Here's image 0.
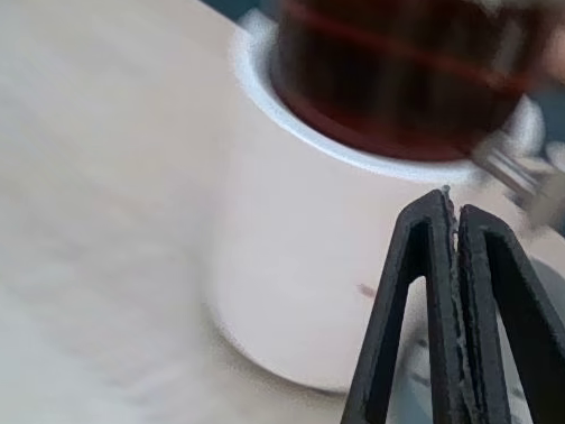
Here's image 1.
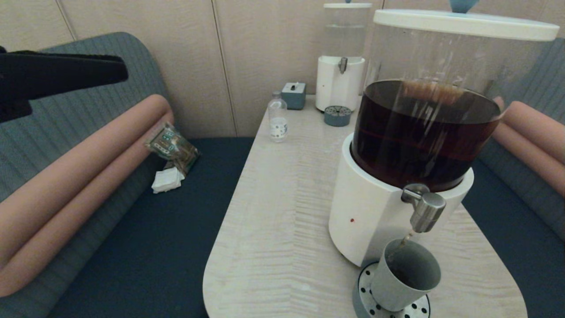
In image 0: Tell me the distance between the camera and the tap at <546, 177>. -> Approximately 16.4 inches.
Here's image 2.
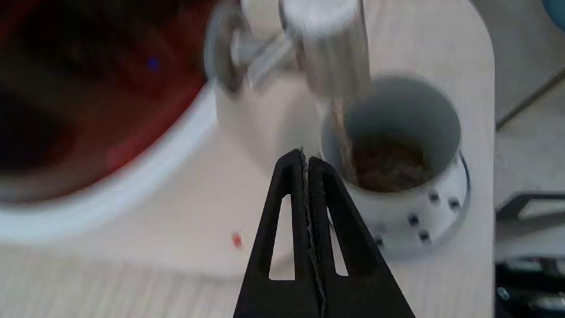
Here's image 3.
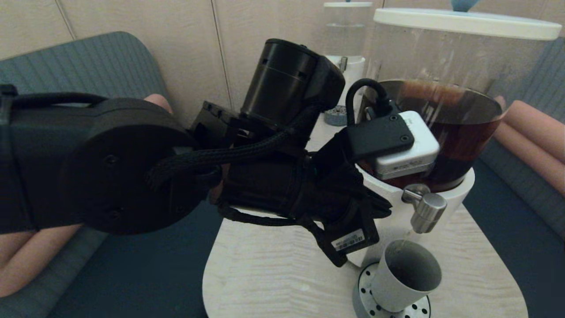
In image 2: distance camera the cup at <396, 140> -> The camera is 11.5 inches from the cup at <396, 140>.
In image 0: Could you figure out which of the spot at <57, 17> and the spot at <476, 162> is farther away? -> The spot at <57, 17>, I'd say.
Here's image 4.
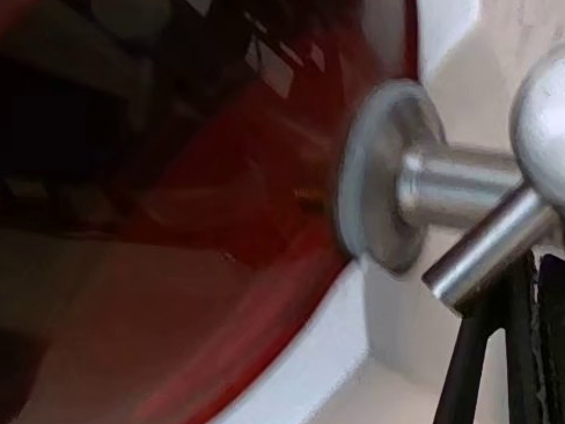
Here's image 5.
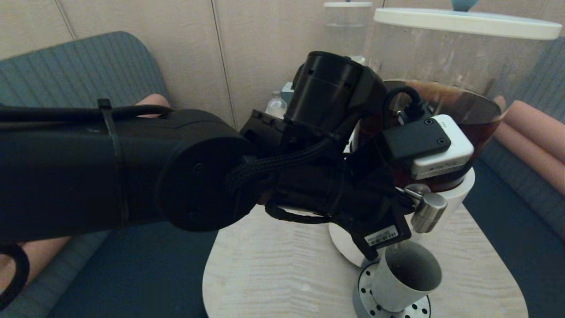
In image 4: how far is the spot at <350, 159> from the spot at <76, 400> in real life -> Around 2.3 inches, point to point.
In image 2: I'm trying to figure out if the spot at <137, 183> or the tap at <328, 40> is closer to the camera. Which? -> The tap at <328, 40>, I think.
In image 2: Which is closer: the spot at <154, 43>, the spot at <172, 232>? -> I'd say the spot at <154, 43>.
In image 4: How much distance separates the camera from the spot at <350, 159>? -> 5.1 inches from the camera.
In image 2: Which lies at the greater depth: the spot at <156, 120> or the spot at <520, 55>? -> The spot at <520, 55>, I'd say.
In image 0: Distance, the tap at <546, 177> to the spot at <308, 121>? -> 5.8 inches or so.
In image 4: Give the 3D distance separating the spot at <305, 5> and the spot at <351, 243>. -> Best guess: 1.6 inches.
